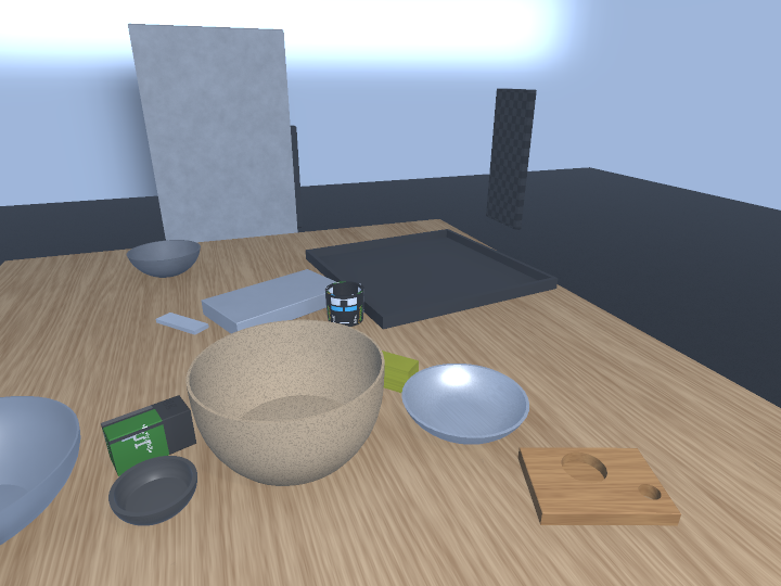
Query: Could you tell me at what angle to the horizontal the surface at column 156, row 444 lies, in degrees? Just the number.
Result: 90
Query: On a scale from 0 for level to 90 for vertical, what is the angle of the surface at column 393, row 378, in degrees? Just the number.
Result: 90
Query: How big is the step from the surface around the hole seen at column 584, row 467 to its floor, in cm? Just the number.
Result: 1
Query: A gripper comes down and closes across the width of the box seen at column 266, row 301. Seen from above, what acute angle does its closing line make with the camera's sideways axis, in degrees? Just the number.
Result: 46
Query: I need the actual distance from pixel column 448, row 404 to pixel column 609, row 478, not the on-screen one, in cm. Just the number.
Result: 16
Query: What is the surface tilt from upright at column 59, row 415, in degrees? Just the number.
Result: 14
